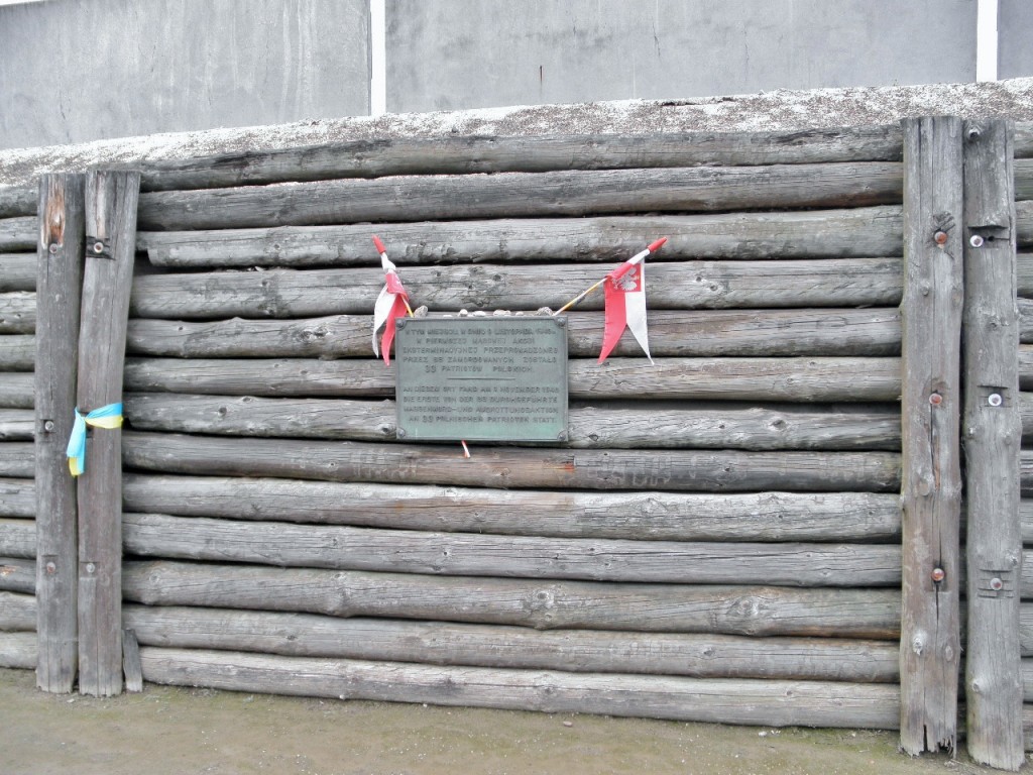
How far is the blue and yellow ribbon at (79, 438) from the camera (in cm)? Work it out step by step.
Edges: (122, 404), (69, 469)
Physical size ~ 45.8 cm
Apparent size = sqrt((122 - 69)**2 + (469 - 404)**2) = 84 px
Focal length ~ 780 px
Distance from the camera = focal length * physical size / apparent size = 780 * 45.8 / 84 = 425.3 cm
